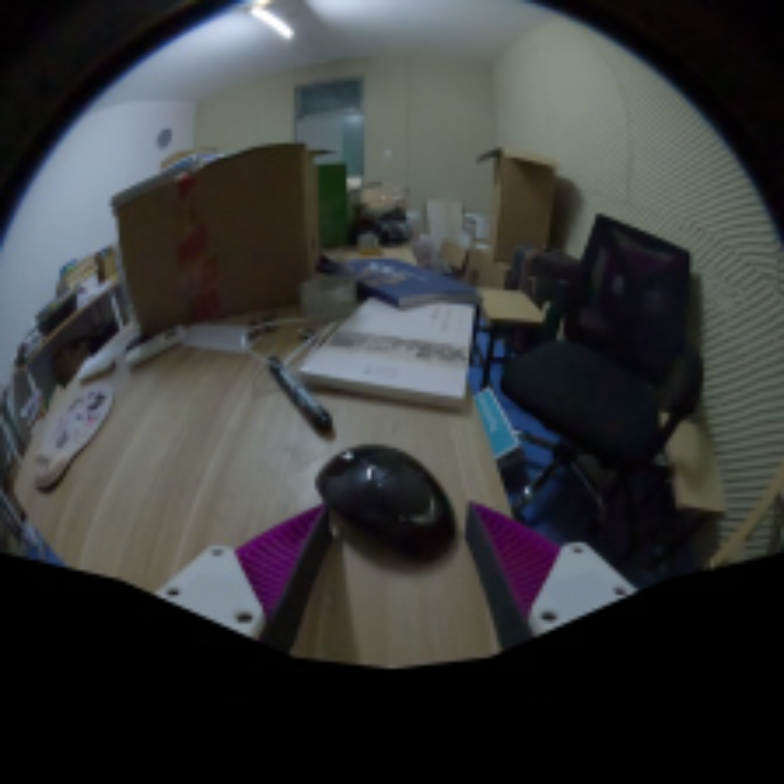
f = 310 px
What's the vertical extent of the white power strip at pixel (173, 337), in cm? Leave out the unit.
1.7
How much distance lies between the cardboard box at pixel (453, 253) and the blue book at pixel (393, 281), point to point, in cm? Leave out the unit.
239.8
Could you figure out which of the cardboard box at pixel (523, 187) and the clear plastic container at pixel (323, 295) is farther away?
cardboard box
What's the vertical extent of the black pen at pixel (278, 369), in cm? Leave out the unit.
1.7
